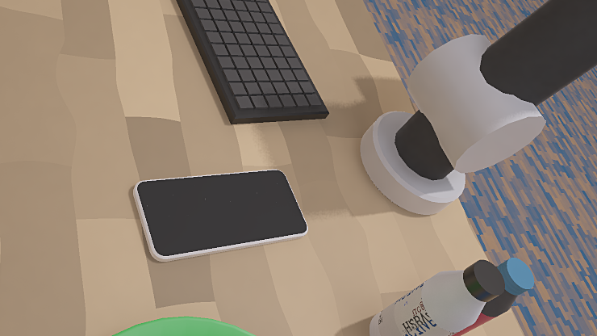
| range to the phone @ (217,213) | 51 cm |
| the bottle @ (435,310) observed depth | 46 cm |
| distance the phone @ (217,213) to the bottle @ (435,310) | 21 cm |
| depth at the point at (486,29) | 270 cm |
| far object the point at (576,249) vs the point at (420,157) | the point at (576,249) |
